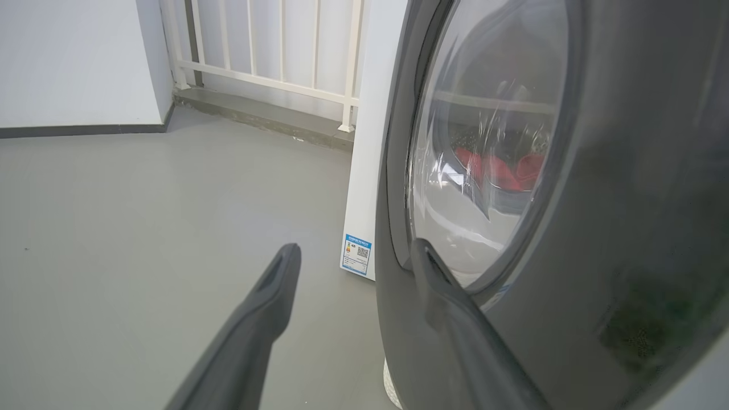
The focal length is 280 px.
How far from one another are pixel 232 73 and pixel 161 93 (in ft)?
1.03

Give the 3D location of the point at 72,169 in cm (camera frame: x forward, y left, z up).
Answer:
(87.5, 95.6, 9.5)

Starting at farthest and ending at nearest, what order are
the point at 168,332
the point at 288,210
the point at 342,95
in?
the point at 342,95, the point at 288,210, the point at 168,332

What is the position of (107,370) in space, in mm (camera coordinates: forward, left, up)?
(424, 410, -276)

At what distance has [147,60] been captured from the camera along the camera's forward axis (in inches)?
42.32

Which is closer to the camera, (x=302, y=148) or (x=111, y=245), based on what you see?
(x=111, y=245)

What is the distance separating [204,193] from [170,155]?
1.078ft

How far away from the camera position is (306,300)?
0.60 m

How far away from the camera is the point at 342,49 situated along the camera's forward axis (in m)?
1.11

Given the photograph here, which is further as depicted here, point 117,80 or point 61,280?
point 117,80

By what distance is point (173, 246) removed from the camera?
2.198 feet

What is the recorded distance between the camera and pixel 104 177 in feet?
2.85

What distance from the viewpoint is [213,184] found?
919 millimetres

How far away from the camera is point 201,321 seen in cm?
52.5

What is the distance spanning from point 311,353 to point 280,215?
432 millimetres

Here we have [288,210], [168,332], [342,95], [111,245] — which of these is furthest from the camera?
[342,95]

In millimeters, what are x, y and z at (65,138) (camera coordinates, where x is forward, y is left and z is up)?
(1041, 1171, 237)

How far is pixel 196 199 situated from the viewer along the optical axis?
843 mm

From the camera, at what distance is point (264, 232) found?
2.507ft

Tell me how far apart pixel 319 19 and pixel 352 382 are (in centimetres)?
118.2

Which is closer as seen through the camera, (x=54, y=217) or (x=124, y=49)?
(x=54, y=217)

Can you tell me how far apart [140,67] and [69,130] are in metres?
0.39

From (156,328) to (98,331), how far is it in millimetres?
96
